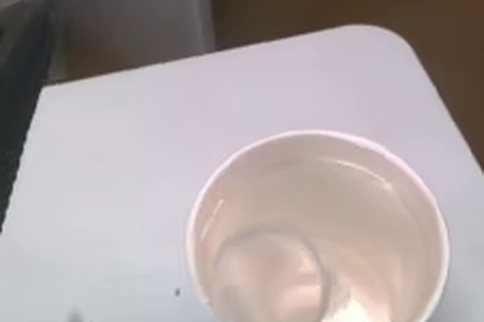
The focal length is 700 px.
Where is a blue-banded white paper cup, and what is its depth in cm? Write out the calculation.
Location: (319, 250)
Opposite edges: (217, 321), (436, 206)
Apparent size = sqrt((436 - 217)**2 + (321 - 206)**2) = 247 px
Real size ~ 7.2 cm
Distance from the camera = focal length * real size / apparent size = 700 * 7.2 / 247 = 20.4 cm
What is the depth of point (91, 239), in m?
0.303
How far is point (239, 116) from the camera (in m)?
0.345
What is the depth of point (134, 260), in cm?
29.5
